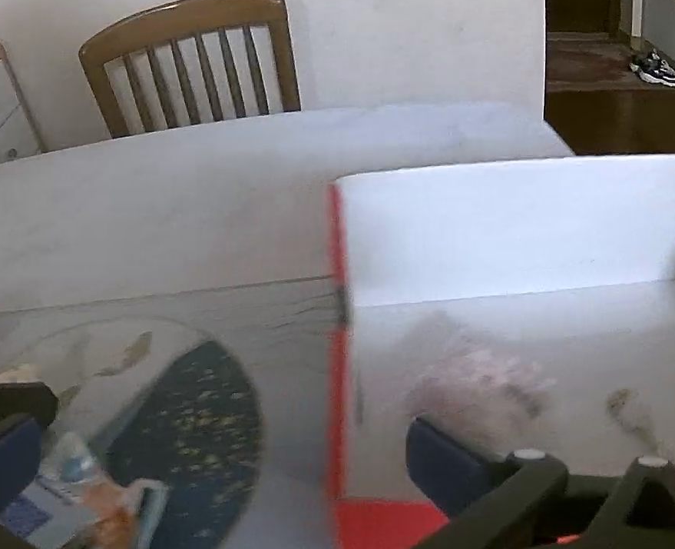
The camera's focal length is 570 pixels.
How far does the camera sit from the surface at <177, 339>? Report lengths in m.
Approximately 0.409 meters.
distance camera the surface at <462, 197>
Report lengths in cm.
Approximately 35.4 centimeters.
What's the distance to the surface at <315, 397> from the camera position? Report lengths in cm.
Approximately 36.2 centimeters.
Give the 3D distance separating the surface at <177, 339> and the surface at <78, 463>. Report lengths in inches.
Approximately 5.0 inches.
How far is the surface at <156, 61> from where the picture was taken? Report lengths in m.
Approximately 1.152 meters.
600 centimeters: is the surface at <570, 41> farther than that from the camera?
No.
